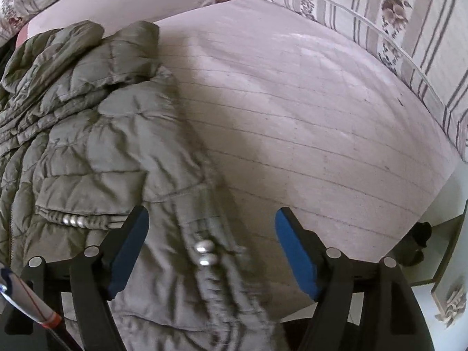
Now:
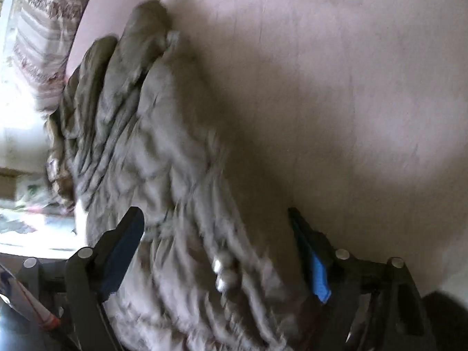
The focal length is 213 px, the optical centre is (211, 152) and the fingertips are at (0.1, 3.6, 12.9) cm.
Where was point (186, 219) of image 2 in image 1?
[164, 215]
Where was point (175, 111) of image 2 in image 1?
[178, 133]
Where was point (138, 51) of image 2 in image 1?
[131, 62]
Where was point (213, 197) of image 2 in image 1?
[201, 203]
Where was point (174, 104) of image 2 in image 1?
[177, 127]
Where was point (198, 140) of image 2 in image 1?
[196, 162]
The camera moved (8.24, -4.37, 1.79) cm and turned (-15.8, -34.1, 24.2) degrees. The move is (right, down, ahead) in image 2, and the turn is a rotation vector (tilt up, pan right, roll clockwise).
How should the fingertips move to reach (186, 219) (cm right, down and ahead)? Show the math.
Match in image 1: (164, 215)
Lens distortion: small
Without the rotation = (164, 215) rotated by (15.8, 34.1, -24.2) degrees = (311, 143)
Disparity in x = 311 - 186 = 125 px
Pixels from centre = 311 - 211 = 100 px
Depth = (focal length · move right - pixels from centre · move ahead) / disparity = (213 · 8.24 - 100 · 1.79) / 125 = (1755.12 - 179) / 125 = 1576.12 / 125 = 12.6 cm
Right of the camera = (x - centre x) · depth / focal length = (186 - 211) · 12.6 / 213 = -1.5 cm
Down from the camera = (y - centre y) · depth / focal length = (219 - 152) · 12.6 / 213 = 4.0 cm
Offset = (right, down, depth) - fingertips = (-1.5, 4.0, 12.6) - (0.1, 3.6, 12.9) = (-1.6, 0.4, -0.3) cm
Would the fingertips close on that exact spot? yes
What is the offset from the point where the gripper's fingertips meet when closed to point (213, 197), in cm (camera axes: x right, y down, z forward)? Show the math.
Match in image 1: (201, 203)
Lens distortion: small
Without the rotation = (201, 203) rotated by (15.8, 34.1, -24.2) degrees = (350, 116)
Disparity in x = 350 - 213 = 137 px
Pixels from centre = 350 - 211 = 139 px
Depth = (focal length · move right - pixels from centre · move ahead) / disparity = (213 · 8.24 - 139 · 1.79) / 137 = (1755.12 - 248.81) / 137 = 1506.31 / 137 = 11.0 cm
Right of the camera = (x - centre x) · depth / focal length = (213 - 211) · 11.0 / 213 = 0.1 cm
Down from the camera = (y - centre y) · depth / focal length = (197 - 152) · 11.0 / 213 = 2.3 cm
Offset = (right, down, depth) - fingertips = (0.1, 2.3, 11.0) - (0.1, 3.6, 12.9) = (0.0, -1.3, -1.9) cm
Would the fingertips close on that exact spot? maybe
